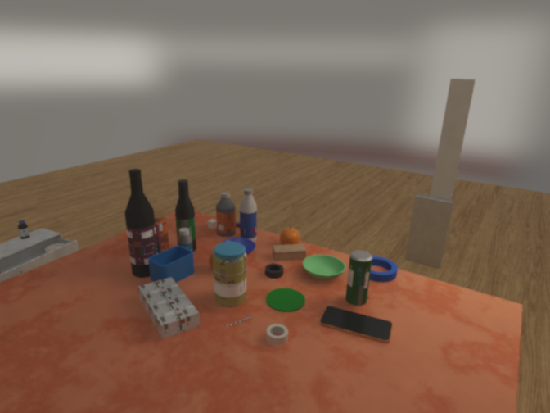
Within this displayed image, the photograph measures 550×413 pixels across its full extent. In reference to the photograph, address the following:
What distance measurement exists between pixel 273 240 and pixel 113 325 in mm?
597

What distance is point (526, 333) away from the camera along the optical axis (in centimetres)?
217.0

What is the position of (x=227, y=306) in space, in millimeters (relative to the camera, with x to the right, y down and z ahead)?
(-119, 247, 938)

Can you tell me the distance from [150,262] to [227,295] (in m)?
0.253

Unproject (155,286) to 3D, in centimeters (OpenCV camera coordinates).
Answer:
(-30.2, 20.3, 95.5)

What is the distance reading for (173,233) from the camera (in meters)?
1.343

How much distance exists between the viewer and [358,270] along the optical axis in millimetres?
928

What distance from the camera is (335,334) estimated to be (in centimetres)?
86.3

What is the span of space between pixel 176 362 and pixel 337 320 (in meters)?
0.373

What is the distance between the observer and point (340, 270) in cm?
110.2

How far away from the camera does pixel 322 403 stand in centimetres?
68.8

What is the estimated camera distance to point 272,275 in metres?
1.075

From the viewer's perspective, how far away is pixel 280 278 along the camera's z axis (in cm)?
108.1

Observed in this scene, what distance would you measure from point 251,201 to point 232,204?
0.303 feet

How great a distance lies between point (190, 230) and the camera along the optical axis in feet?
3.883

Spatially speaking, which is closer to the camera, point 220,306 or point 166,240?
point 220,306

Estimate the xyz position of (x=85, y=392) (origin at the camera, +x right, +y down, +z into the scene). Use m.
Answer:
(-0.348, 0.343, 0.688)

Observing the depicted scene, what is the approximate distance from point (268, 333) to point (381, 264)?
1.564ft

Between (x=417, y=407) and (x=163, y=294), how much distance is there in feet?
1.942
